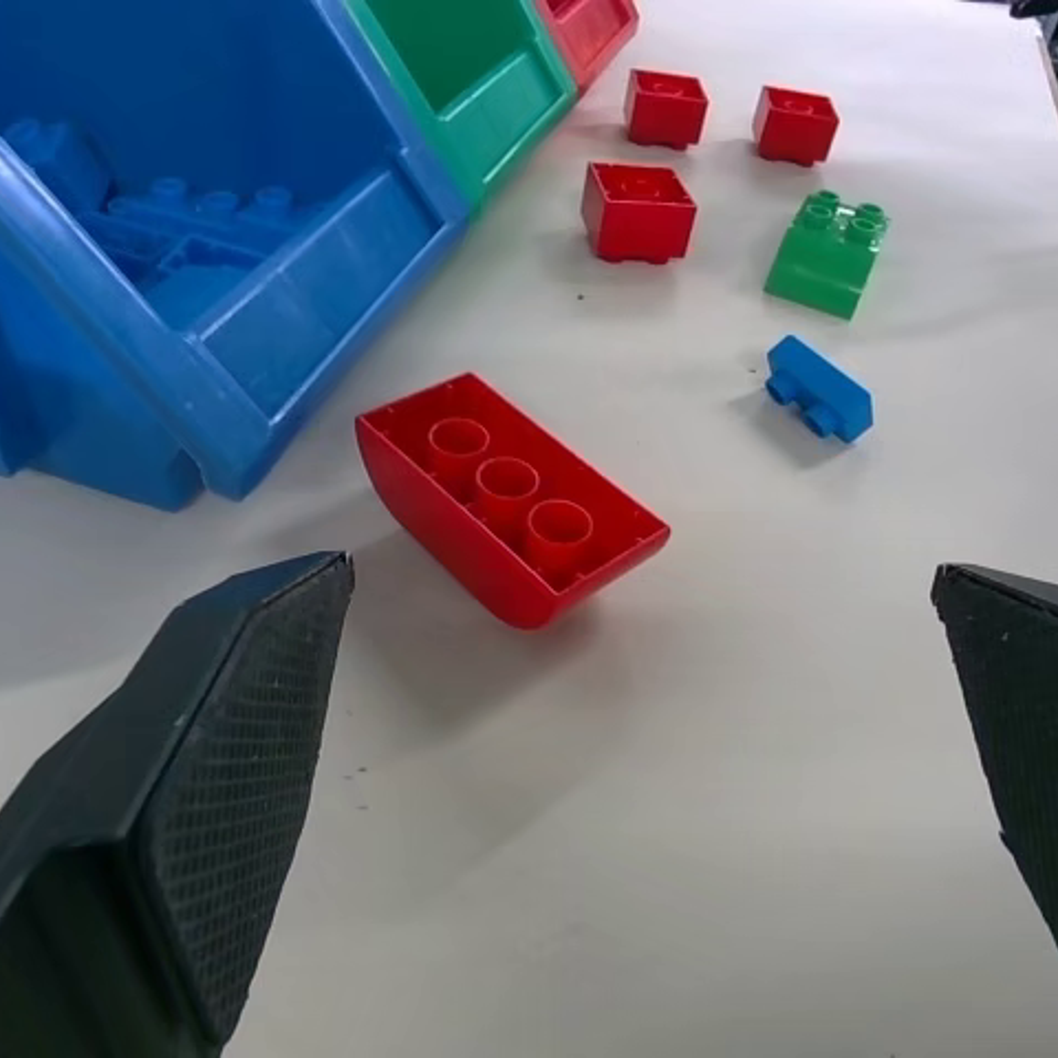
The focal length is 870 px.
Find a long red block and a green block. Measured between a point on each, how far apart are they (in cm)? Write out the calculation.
Long red block: pixel (796, 122), depth: about 36.0 cm
Green block: pixel (827, 258), depth: about 28.7 cm
Gap across the image: about 8.2 cm
Depth gap = 36.0 - 28.7 = 7.3 cm
Straight-line distance = sqrt(gap across the image^2 + depth gap^2) = sqrt(8.2^2 + 7.3^2) = 11.0 cm
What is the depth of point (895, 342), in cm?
27.9
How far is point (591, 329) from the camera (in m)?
0.260
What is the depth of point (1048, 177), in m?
0.415
